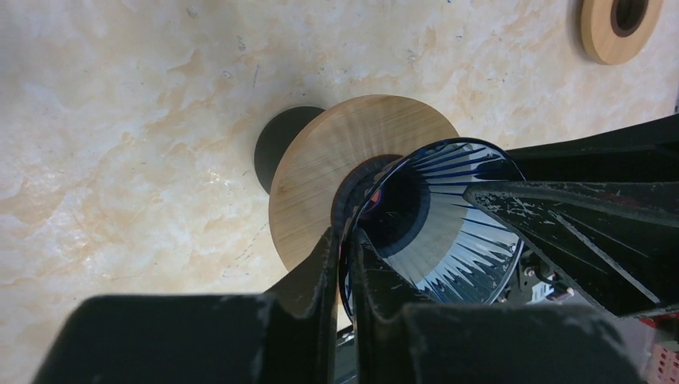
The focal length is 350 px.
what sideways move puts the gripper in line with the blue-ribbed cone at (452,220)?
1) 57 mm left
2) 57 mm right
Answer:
2
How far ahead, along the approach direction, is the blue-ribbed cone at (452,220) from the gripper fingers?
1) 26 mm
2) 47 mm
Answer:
1
